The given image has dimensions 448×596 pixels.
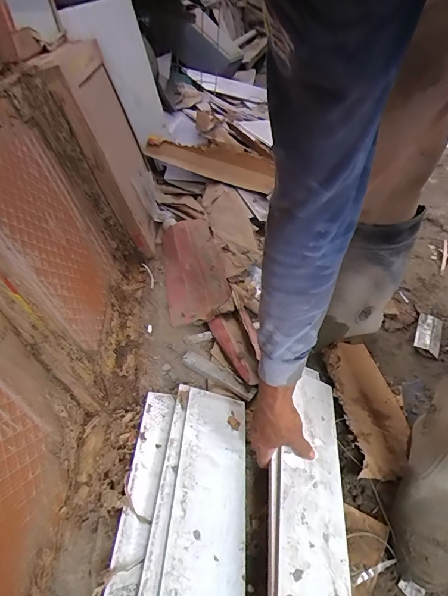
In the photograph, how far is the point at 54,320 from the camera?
62.6 cm

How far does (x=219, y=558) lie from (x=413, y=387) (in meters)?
0.52

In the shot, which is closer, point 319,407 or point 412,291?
point 319,407

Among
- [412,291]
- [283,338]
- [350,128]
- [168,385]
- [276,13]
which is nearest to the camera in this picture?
[276,13]

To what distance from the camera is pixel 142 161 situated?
132.6 cm

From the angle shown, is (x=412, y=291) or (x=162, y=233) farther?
(x=162, y=233)

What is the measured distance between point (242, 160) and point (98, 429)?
1.09 meters

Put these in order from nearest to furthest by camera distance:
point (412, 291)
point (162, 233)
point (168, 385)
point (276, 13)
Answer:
point (276, 13), point (168, 385), point (412, 291), point (162, 233)

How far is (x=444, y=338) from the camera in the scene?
2.942ft

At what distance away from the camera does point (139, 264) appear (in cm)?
109.0

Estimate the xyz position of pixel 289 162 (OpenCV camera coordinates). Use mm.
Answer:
(57, -117, 316)

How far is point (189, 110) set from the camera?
171.8 cm

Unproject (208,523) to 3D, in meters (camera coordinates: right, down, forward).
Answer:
(-0.023, 0.330, 0.537)

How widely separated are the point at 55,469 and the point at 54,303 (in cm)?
27.0

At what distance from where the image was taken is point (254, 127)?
5.893ft

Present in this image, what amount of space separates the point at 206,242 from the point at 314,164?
31.18 inches

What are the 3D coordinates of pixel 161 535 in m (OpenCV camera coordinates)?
(-0.088, 0.332, 0.512)

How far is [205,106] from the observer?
6.319ft

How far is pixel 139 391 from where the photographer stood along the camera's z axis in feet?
2.45

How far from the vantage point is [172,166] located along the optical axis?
4.807ft

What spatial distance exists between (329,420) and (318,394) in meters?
0.06

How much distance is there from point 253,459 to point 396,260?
44.4cm

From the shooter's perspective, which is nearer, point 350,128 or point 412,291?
point 350,128
